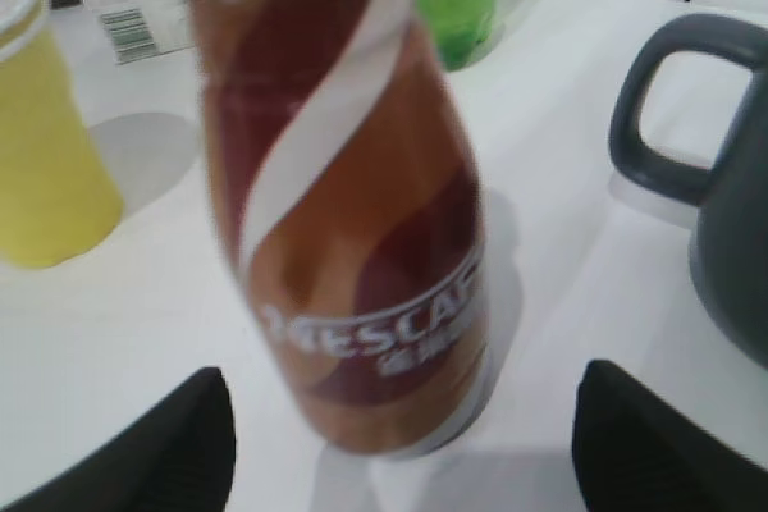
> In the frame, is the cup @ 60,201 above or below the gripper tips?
above
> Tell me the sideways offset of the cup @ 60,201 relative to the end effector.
11.1 centimetres left
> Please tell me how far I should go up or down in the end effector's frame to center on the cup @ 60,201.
1.2 centimetres up
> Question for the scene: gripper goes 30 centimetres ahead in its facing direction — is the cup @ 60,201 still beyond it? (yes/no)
no
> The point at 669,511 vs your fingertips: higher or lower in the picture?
lower
